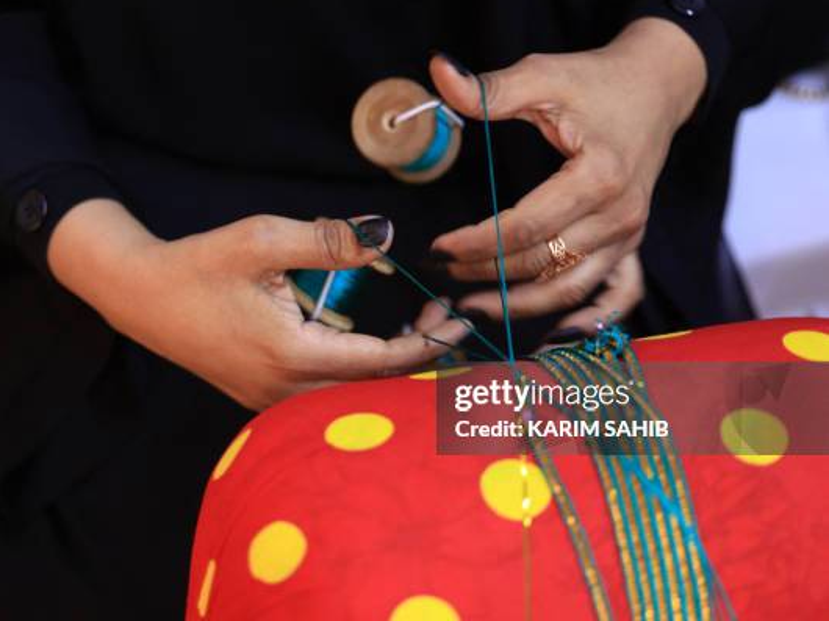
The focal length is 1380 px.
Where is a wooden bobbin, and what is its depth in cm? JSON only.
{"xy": [401, 133], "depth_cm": 54.9}
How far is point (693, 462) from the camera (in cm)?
42.2
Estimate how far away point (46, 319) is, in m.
0.606
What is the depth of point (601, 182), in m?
0.512
